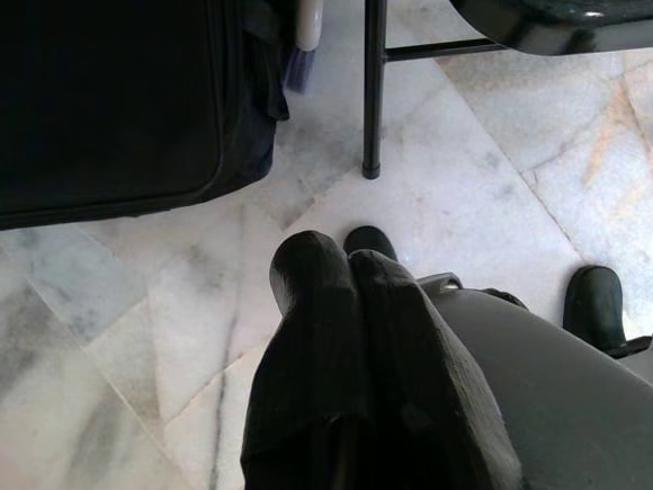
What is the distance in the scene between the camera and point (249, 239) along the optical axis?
622 mm

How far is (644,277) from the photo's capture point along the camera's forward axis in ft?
2.009

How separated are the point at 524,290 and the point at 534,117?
229 mm

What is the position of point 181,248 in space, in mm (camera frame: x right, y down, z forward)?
(-200, 5, 625)

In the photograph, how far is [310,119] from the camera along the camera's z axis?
2.003ft

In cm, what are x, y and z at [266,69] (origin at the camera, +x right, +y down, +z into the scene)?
(-6.0, -17.5, 45.2)

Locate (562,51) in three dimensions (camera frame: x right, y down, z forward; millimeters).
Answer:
(114, -94, 222)

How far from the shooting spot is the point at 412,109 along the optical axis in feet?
1.996

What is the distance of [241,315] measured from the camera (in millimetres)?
626

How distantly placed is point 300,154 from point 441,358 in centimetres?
57.1

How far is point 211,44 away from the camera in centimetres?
37.8

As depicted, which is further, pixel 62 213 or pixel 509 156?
pixel 509 156

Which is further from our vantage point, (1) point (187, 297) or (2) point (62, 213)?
(1) point (187, 297)

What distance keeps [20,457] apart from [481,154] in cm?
76.3

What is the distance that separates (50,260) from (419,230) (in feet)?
1.675

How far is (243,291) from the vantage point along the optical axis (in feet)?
2.049

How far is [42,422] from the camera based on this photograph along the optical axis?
634 mm

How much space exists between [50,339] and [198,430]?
24.4 centimetres

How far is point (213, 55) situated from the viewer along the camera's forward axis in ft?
1.241

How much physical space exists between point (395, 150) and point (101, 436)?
0.568 m
